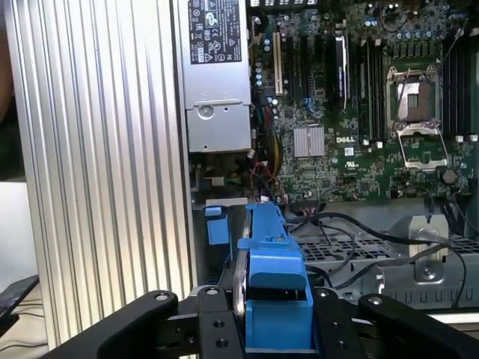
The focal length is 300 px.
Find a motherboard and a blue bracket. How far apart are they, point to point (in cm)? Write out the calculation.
Motherboard: pixel (364, 87), depth ≈ 43.2 cm
Blue bracket: pixel (277, 265), depth ≈ 10.4 cm
Gap in the image plane ≈ 24.0 cm
Depth gap = 43.2 - 10.4 = 32.8 cm
Total distance = √(gap in the image plane² + depth gap²) = √(24.0² + 32.8²) = 40.6 cm
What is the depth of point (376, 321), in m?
0.101
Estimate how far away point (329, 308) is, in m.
0.099
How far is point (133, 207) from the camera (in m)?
0.481
